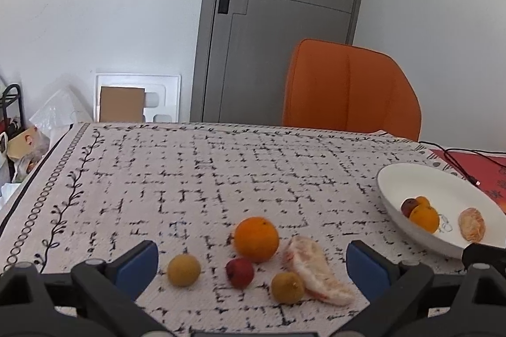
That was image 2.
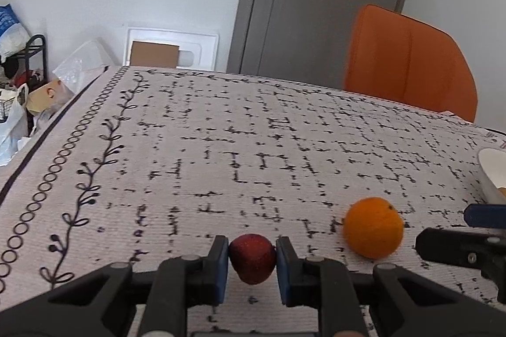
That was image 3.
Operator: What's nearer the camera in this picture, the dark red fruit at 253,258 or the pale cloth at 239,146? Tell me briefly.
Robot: The dark red fruit, by the look of it.
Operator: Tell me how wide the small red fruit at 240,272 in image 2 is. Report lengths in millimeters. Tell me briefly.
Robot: Roughly 25mm.
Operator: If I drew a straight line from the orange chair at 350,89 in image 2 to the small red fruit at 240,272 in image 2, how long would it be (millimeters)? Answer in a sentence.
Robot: My estimate is 780mm.
